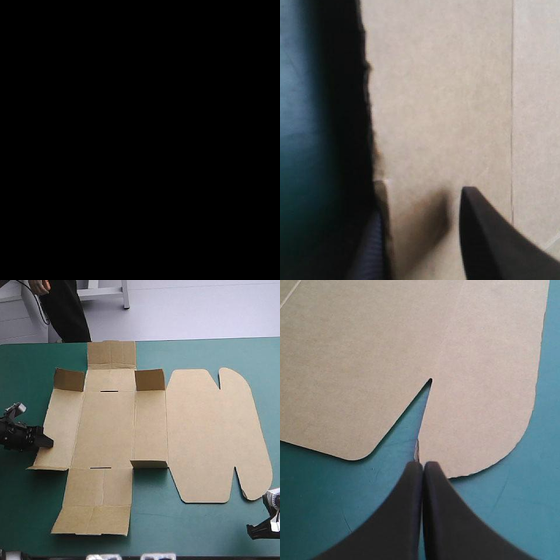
> In the eye-in-hand camera, how far vertically is the box located at column 437, row 88 from the gripper's approach line?
Looks like 0.043 m up.
> How much left-right adjustment before the fingers are lined up with the box located at column 437, row 88?
It comes to 0.005 m to the right.
> How much reach is still needed along the approach axis to get level with the box located at column 437, row 88?
It's 0.021 m.
